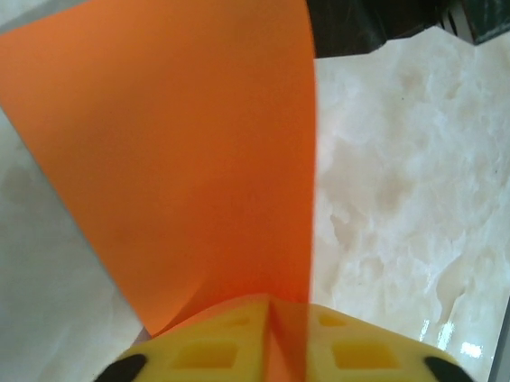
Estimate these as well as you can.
Operator: Is the orange paper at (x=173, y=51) beyond where the jaws end up after a 2 centimetres advance along their pointing direction? Return a boolean.
Robot: True
Operator: Measure the sideways offset of the orange paper from the jaws.
Robot: Left by 3.3 centimetres.
Operator: What's the vertical misalignment between the gripper heading and the orange paper, seen in the wrist cam?
Robot: Up by 6.3 centimetres.
